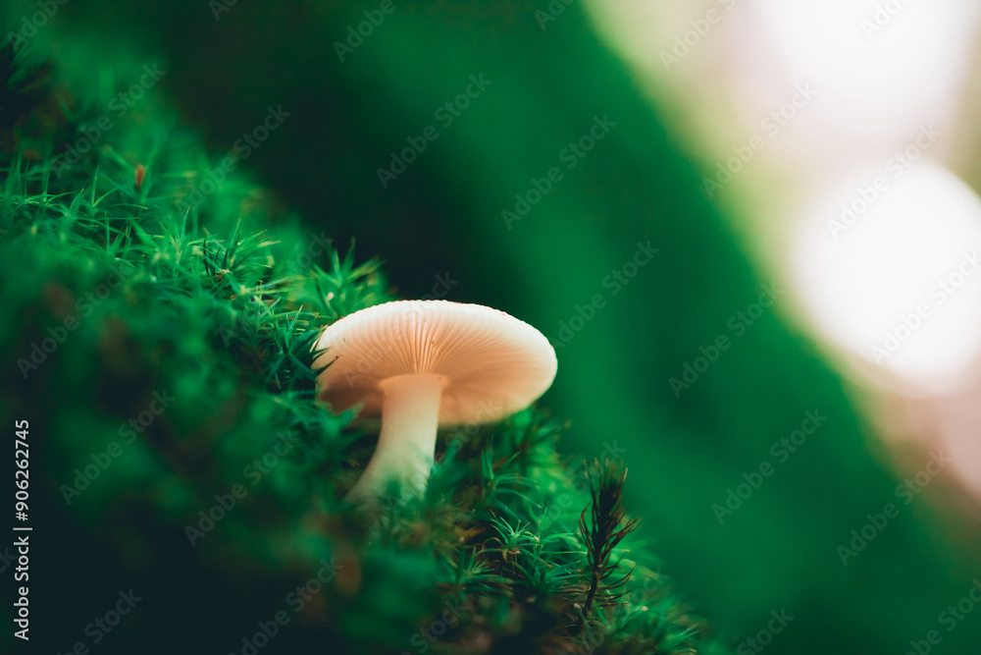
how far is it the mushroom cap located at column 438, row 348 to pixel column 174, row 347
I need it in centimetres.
4.0
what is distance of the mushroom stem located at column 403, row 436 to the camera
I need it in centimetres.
10.7
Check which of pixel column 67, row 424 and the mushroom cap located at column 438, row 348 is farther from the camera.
mushroom cap located at column 438, row 348
